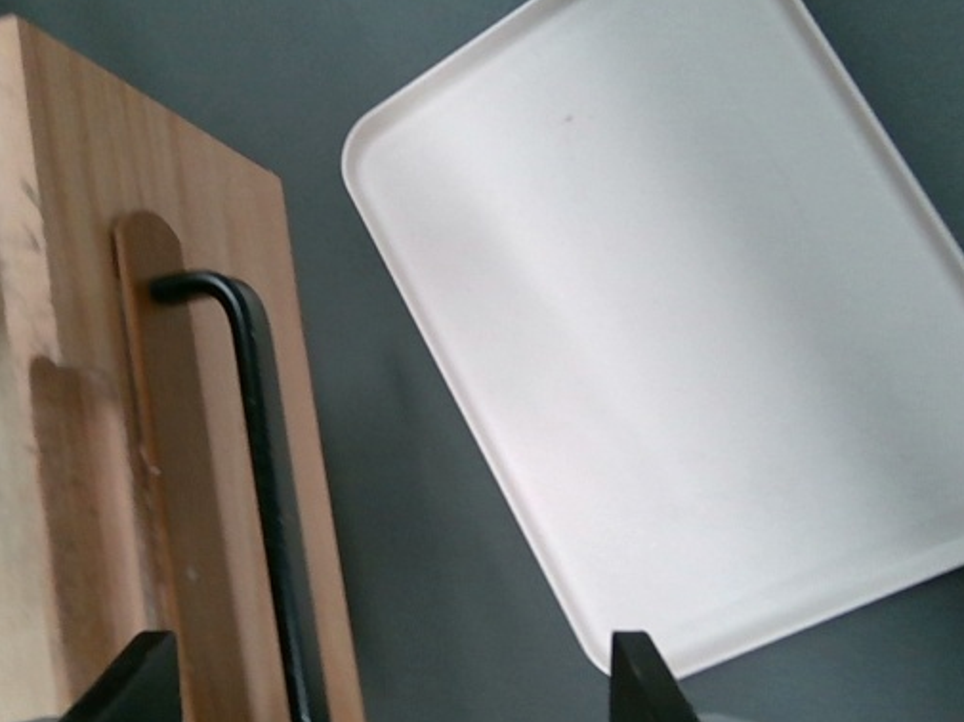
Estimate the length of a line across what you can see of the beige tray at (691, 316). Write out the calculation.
Real size ≈ 27.6 cm
Edges: (468, 422), (921, 188)
Size in the image = √((921 - 468)² + (422 - 188)²) = 510 px
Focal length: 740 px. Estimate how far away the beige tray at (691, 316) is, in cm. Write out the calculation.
Depth = focal length × real size / size in the image = 740 × 27.6 / 510 = 40.0 cm
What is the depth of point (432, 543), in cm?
46.4
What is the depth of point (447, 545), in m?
0.46
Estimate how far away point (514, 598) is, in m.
0.45
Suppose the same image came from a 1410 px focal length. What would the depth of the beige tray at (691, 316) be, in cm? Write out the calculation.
Depth = focal length × real size / size in the image = 1410 × 27.6 / 510 = 76.3 cm
